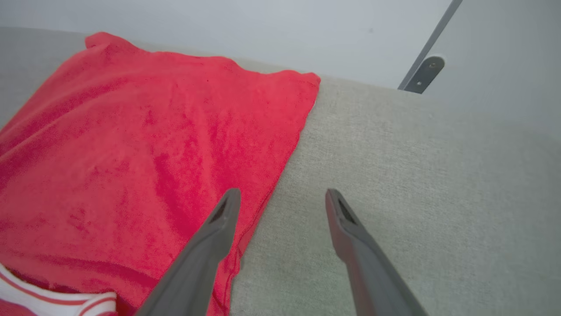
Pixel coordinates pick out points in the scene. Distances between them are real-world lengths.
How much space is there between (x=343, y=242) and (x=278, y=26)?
471 millimetres

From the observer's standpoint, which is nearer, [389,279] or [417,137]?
[389,279]

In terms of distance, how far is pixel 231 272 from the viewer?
0.577ft

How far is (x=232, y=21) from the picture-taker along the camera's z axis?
0.457 m

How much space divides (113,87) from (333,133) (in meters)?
0.283

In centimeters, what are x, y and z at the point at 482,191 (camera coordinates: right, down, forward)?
(22.0, 3.7, 22.4)

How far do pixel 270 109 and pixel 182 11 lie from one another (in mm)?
390

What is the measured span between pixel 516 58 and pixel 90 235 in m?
0.672

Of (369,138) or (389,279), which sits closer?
(389,279)

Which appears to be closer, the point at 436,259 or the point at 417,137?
the point at 436,259

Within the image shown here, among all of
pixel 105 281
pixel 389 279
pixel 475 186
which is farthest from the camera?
pixel 475 186

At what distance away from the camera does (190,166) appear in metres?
0.219

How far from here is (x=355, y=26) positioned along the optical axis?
1.319 ft

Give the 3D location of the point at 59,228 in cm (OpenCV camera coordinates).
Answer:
(-19.9, 6.5, 18.9)

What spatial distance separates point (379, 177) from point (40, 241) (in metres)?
0.328

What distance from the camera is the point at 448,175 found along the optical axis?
0.230 metres

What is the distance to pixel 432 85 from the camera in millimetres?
469

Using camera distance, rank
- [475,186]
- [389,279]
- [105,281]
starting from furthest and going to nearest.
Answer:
[475,186]
[105,281]
[389,279]

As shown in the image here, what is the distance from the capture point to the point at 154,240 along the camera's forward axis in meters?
0.185

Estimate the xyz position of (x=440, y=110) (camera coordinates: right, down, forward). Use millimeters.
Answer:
(215, -61, 280)

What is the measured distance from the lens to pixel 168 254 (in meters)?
0.181

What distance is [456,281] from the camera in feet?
0.599

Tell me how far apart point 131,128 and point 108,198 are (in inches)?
3.16
